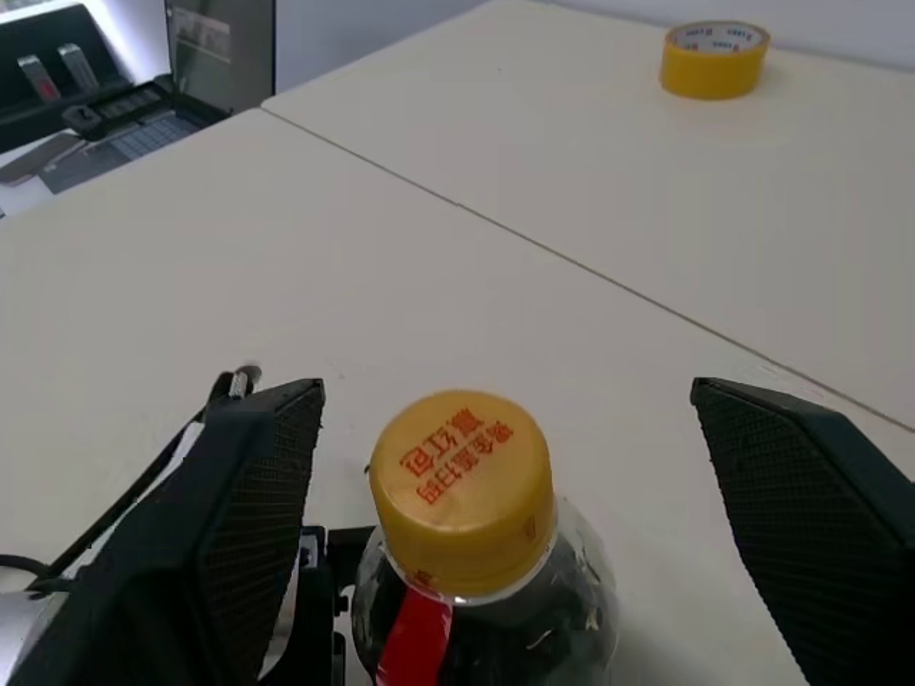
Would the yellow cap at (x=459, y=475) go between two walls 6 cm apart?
yes

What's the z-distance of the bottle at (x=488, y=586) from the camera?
9.2 cm

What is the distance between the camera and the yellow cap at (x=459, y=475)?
8.6 cm

